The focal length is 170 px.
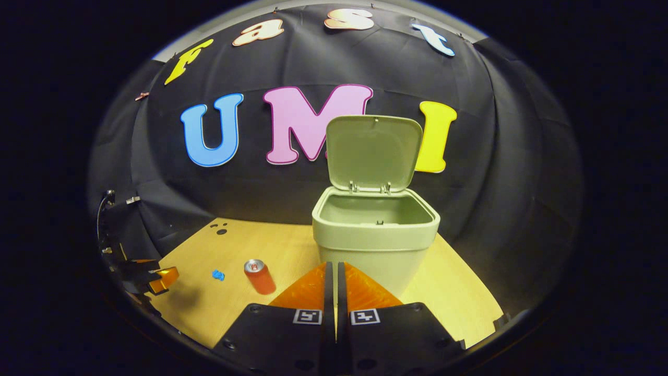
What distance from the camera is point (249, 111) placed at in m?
0.448

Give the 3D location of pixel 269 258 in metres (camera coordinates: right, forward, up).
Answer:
(-0.221, 0.502, -0.250)

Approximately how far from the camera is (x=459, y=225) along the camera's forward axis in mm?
687

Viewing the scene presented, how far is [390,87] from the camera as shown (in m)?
0.408

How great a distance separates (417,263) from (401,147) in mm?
259

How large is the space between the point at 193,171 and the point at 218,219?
0.345 meters

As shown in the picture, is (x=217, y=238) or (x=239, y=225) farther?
(x=239, y=225)

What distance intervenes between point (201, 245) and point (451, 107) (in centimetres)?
115.7

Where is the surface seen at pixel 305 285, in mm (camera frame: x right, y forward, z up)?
(-21, 105, -76)

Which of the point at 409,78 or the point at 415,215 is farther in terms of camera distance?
the point at 409,78

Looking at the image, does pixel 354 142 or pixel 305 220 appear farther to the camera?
pixel 305 220

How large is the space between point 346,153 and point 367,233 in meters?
0.210

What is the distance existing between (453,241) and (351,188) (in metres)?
0.795

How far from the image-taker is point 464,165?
529 millimetres

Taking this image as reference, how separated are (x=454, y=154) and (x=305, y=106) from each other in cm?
57.1

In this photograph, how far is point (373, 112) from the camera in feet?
1.498

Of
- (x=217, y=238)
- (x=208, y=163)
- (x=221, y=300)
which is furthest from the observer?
(x=217, y=238)

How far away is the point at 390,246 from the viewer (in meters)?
0.208

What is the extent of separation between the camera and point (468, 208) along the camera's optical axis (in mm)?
629

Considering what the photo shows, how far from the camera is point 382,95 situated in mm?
425

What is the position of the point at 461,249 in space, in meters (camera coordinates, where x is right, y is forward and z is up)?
(0.695, 0.673, -0.347)

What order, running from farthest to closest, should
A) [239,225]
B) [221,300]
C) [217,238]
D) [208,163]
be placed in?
[239,225]
[217,238]
[208,163]
[221,300]

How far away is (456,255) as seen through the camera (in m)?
0.444
